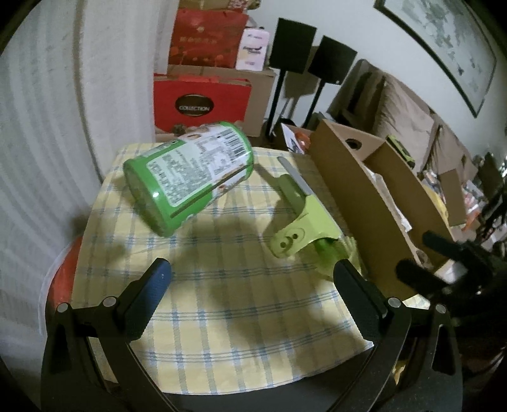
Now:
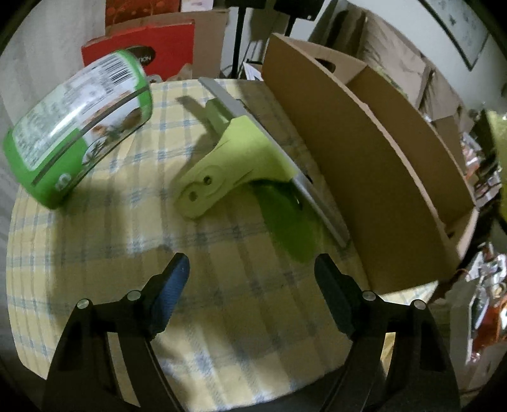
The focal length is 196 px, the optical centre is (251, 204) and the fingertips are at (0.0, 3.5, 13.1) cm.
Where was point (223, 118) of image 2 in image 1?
[296, 193]
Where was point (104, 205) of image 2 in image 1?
[214, 241]
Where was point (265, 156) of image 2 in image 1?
[327, 224]
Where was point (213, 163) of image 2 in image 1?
[299, 226]
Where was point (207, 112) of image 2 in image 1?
[279, 182]
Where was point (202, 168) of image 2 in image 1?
[292, 228]
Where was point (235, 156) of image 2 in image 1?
[311, 223]
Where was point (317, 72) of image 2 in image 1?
[349, 157]
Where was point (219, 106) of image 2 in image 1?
[292, 181]
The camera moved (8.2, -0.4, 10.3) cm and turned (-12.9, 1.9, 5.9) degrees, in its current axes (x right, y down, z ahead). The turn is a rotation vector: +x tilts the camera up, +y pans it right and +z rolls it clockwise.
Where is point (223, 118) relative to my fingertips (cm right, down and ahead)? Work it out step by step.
Same point in image 1: (296, 193)
Lens distortion: small
Corrected for the turn = (296, 193) rotated by (12.9, -1.9, -5.9) degrees = (287, 143)
Shift in x = 287 − 223 = 64 px
Pixels from centre = 287 − 251 = 36 px
Depth = (focal length × move right − pixels from centre × move ahead) ÷ shift = (196 × 8.2 − 36 × 10.3) ÷ 64 = (1607.2 − 370.8) ÷ 64 = 1236.4 ÷ 64 = 19.3 cm
Right of the camera ≈ -3.0 cm
Down from the camera ≈ -9.3 cm
From the fingertips = (right, down, depth) − fingertips = (-3.0, -9.3, 19.3) − (0.0, 3.5, 13.1) = (-3.0, -12.8, 6.2) cm
Between the fingers? no
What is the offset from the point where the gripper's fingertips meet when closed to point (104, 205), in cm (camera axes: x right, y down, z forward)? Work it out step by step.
Same point in image 1: (214, 241)
Lens distortion: too large to triangulate
Estimated depth ≈ 14.2 cm
Right of the camera ≈ -13.5 cm
Down from the camera ≈ 0.1 cm
From the fingertips = (right, down, depth) − fingertips = (-13.5, 0.1, 14.2) − (0.0, 3.5, 13.1) = (-13.5, -3.4, 1.1) cm
Between the fingers? no
